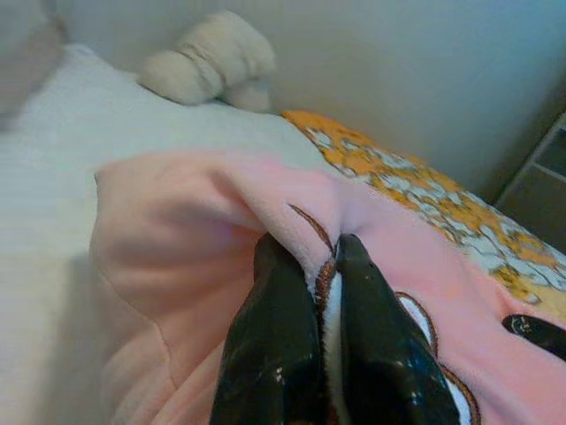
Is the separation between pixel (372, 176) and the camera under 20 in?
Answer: no
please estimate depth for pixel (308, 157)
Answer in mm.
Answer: 1034 mm
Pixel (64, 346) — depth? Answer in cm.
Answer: 31.6 cm
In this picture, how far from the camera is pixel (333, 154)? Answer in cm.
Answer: 113.1 cm
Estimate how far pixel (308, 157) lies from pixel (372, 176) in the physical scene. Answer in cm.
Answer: 21.0 cm
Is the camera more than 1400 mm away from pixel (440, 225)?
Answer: no
